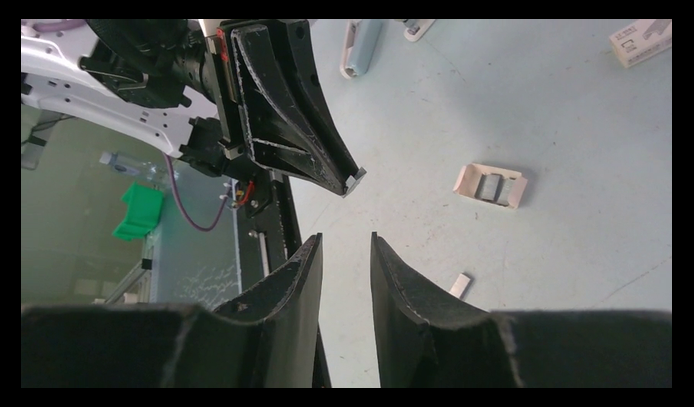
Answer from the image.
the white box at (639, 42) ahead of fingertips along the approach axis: 19.2 cm.
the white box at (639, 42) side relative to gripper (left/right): Right.
